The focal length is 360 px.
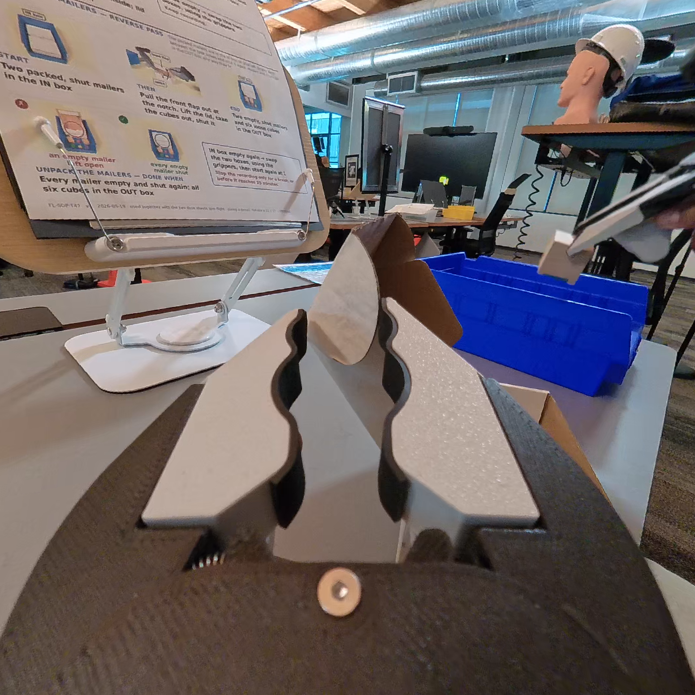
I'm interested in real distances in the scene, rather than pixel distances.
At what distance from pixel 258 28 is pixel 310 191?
0.620 feet

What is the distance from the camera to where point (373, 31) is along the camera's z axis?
194.55 inches

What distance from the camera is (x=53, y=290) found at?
2.741 m

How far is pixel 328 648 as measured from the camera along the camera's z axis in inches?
1.77

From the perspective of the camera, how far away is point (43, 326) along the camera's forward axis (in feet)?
1.493

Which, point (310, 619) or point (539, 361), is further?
point (539, 361)

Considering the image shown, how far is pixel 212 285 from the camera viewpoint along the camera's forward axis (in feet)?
2.262

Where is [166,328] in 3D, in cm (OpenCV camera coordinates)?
(-23.3, -2.5, 46.2)

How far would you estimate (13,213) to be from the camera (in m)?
0.243

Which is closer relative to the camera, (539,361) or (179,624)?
(179,624)

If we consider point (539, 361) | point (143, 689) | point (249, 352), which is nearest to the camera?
point (143, 689)

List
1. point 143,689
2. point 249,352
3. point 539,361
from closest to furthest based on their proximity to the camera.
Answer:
point 143,689, point 249,352, point 539,361

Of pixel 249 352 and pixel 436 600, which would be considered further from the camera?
pixel 249 352

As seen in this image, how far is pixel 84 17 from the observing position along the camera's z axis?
28.4 centimetres

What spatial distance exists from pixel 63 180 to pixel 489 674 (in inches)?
13.82

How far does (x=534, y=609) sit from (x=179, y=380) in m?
0.376

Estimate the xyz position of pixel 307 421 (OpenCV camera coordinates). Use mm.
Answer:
(-36, 66, 326)

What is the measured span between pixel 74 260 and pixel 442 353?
11.58 inches

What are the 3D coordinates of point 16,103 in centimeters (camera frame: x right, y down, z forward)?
(-22.9, -16.9, 24.8)

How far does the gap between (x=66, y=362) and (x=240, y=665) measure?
0.443 meters

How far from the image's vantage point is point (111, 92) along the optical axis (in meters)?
0.290

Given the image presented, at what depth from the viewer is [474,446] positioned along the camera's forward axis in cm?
7.7

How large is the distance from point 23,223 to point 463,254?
1.983ft
